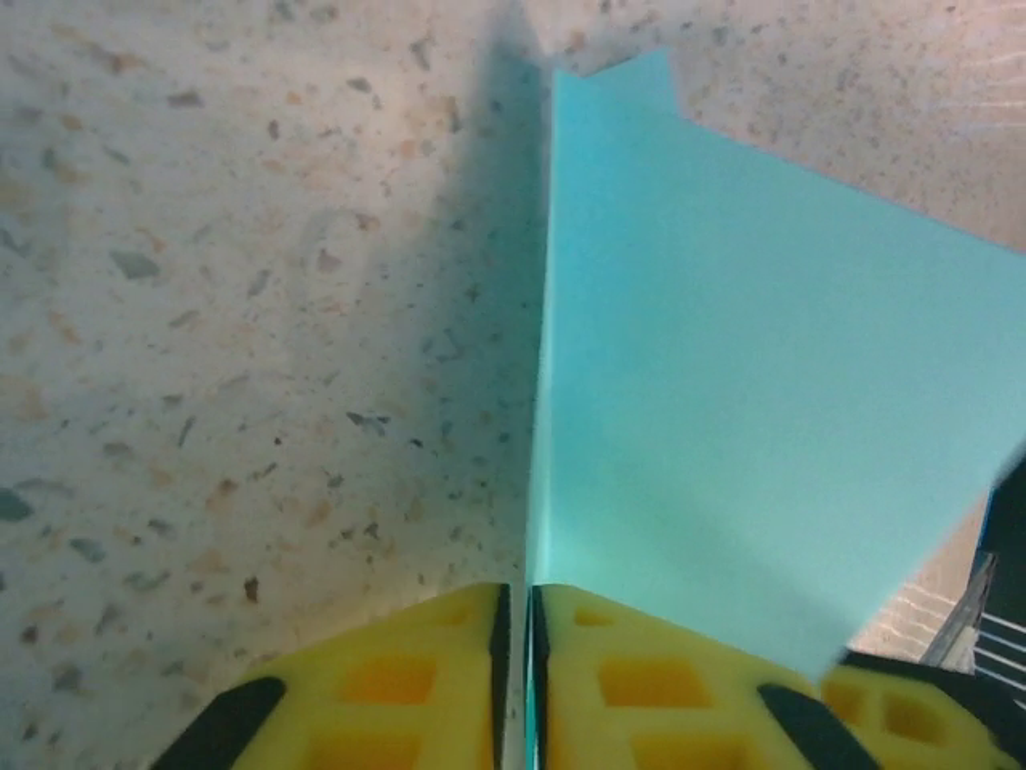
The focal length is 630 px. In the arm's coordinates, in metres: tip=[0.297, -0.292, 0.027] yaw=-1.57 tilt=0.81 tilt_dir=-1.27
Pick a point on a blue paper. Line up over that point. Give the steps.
Blue paper: at (707, 303)
Going straight down, the gripper lands at: (455, 572)
Offset right in the picture ≈ 0.030 m
Offset up in the picture ≈ 0.045 m
Picture right, in the arm's axes = (cos(yaw), sin(yaw)) = (cos(-1.57), sin(-1.57)) = (0.001, -1.000)
Picture up, in the arm's axes = (-sin(yaw), cos(yaw)) = (1.000, 0.001)
Move = offset right × picture right + offset up × picture up = 0.030 × (0.001, -1.000) + 0.045 × (1.000, 0.001) = (0.045, -0.030) m
Target = tip + move = (0.297, -0.292) + (0.045, -0.030) = (0.342, -0.322) m
Length of the move = √(0.045² + (-0.030)²) = 0.054 m
Already lined up (within 0.02 m)? 0.054 ≥ 0.02, so no
